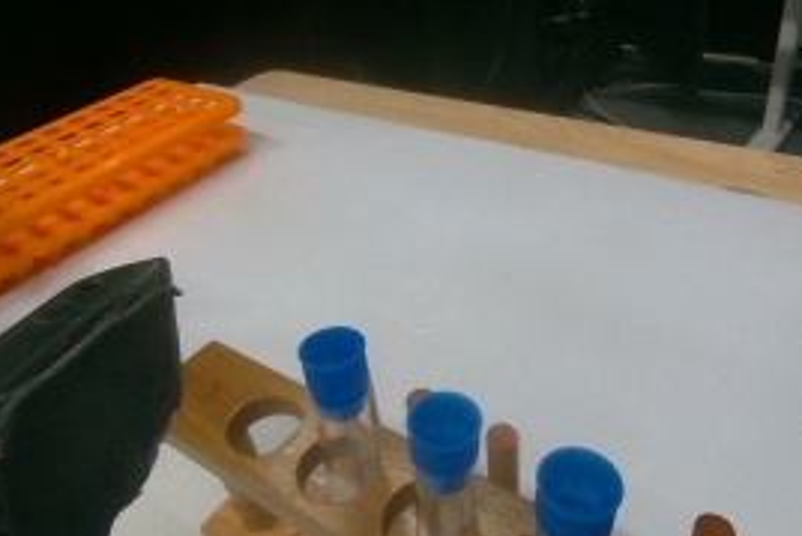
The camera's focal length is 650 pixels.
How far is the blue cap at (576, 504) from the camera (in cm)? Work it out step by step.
Actual size ≈ 1.5 cm
Opposite edges: (537, 504), (617, 504)
Apparent size = 617 - 537 = 80 px
Depth = focal length × actual size / apparent size = 650 × 1.5 / 80 = 12.2 cm
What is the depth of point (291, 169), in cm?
51.1
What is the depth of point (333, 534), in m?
0.162
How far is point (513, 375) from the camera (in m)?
0.308
